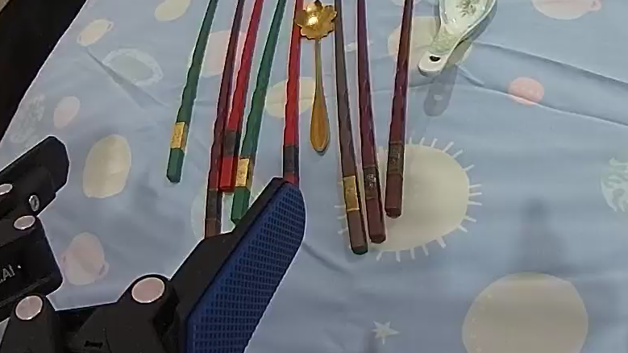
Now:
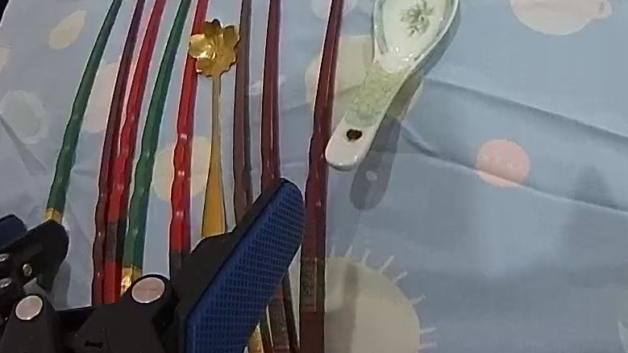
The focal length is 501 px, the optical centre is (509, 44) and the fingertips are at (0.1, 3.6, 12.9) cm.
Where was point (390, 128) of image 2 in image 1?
[451, 69]
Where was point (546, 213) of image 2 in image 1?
[555, 120]
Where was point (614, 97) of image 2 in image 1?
[601, 56]
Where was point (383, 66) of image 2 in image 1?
[447, 30]
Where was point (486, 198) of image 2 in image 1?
[515, 110]
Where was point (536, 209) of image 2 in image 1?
[548, 118]
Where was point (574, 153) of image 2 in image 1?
[574, 86]
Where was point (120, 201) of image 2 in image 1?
[236, 119]
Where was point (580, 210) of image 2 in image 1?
[577, 119]
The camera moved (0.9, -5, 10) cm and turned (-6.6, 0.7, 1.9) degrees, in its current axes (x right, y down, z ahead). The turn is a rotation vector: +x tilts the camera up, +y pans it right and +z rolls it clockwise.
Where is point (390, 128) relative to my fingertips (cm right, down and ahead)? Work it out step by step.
In image 1: (451, 69)
Lens distortion: small
Without the rotation = (451, 69) rotated by (6.6, -0.7, -1.9) degrees = (445, 13)
Disparity in y = 13 - 128 = -115 px
Pixels from centre = 13 - 44 = -31 px
Depth = (focal length * move down - pixels from centre * move ahead) / disparity = (501 * (-5) - (-31) * 10) / (-115) = (-2505 - (-310)) / (-115) = -2195 / (-115) = 19.1 cm
Right of the camera = (x - centre x) * depth / focal length = (390 - 509) * 19.1 / 501 = -4.5 cm
Down from the camera = (y - centre y) * depth / focal length = (128 - 44) * 19.1 / 501 = 3.2 cm
Offset = (right, down, depth) - fingertips = (-4.5, 3.2, 19.1) - (0.1, 3.6, 12.9) = (-4.6, -0.4, 6.2) cm
Would closing now pinch that exact spot? no
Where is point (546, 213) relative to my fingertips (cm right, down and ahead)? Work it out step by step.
In image 1: (555, 120)
Lens distortion: small
Without the rotation = (555, 120) rotated by (6.6, -0.7, -1.9) degrees = (550, 60)
Disparity in y = 60 - 213 = -153 px
Pixels from centre = 60 - 44 = 16 px
Depth = (focal length * move down - pixels from centre * move ahead) / disparity = (501 * (-5) - 16 * 10) / (-153) = (-2505 - 160) / (-153) = -2665 / (-153) = 17.4 cm
Right of the camera ≈ 1.3 cm
Down from the camera ≈ 6.2 cm
Offset = (right, down, depth) - fingertips = (1.3, 6.2, 17.4) - (0.1, 3.6, 12.9) = (1.2, 2.6, 4.5) cm
Would closing now pinch that exact spot? no
